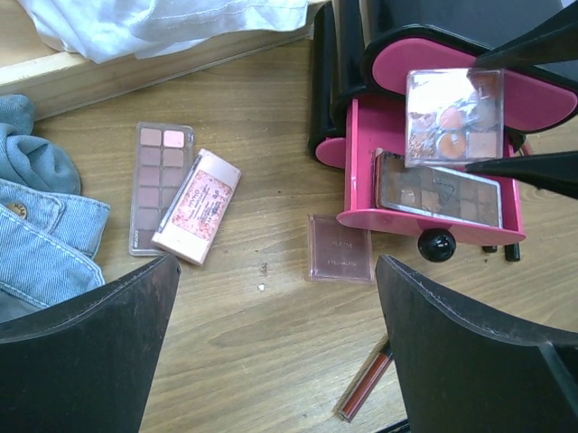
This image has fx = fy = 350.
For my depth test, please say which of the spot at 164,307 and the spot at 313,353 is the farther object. spot at 313,353
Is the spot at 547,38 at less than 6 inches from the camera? No
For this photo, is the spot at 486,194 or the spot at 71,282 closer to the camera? spot at 71,282
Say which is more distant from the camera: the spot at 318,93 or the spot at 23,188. spot at 318,93
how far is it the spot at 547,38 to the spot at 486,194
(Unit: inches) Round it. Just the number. 6
